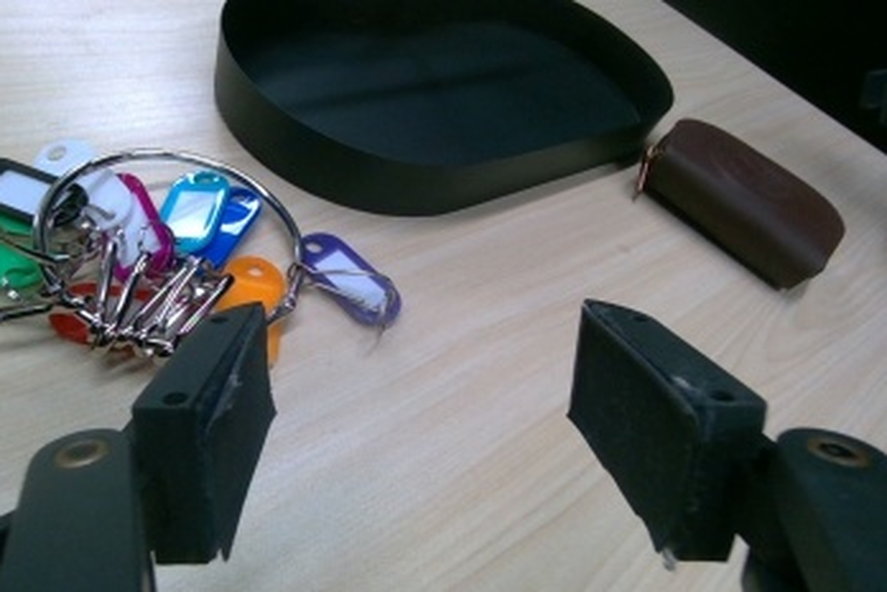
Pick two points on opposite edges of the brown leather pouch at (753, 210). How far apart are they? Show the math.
Real size ≈ 10.3 cm
Endpoints: (653, 146), (829, 259)
Size in the image = √((829 − 653)² + (259 − 146)²) = 209 px
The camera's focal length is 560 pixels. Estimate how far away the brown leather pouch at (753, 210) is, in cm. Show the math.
Depth = focal length × real size ÷ size in the image = 560 × 10.3 ÷ 209 = 27.6 cm
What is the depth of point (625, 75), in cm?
37.9
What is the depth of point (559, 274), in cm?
24.9
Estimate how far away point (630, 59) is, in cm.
37.5
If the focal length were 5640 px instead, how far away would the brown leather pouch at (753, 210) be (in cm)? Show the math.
Depth = focal length × real size ÷ size in the image = 5640 × 10.3 ÷ 209 = 278.0 cm
